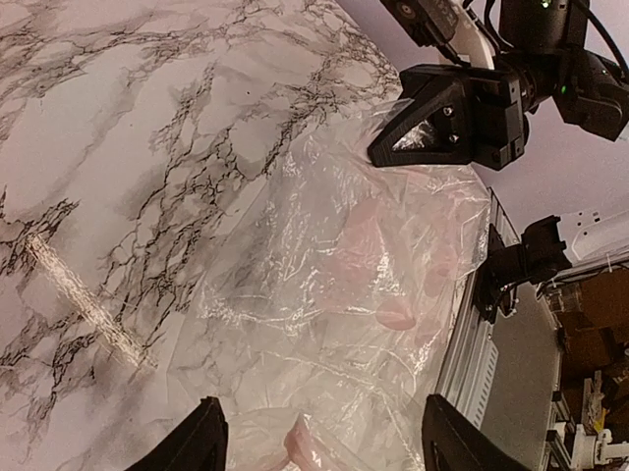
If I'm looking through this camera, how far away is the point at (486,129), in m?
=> About 0.204 metres
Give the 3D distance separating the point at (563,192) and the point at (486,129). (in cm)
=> About 54.9 centimetres
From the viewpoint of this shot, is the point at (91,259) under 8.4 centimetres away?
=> No
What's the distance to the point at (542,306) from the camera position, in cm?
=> About 69.3 centimetres
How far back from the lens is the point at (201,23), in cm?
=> About 29.7 centimetres
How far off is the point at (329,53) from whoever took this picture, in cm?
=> About 42.7 centimetres
